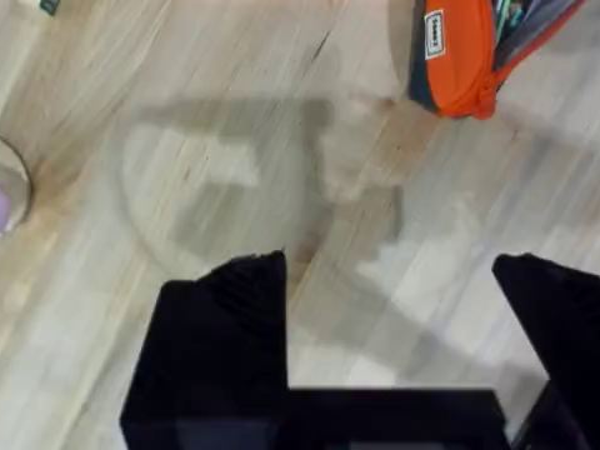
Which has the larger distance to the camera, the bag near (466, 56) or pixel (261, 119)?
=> pixel (261, 119)
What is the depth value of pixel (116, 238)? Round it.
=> 17 inches
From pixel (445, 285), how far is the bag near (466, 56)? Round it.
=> 9 inches
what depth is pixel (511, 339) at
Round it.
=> 19 inches
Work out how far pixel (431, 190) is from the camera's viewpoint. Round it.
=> 18 inches
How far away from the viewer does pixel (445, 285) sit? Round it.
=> 19 inches
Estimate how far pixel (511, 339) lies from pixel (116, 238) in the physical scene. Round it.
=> 16 inches
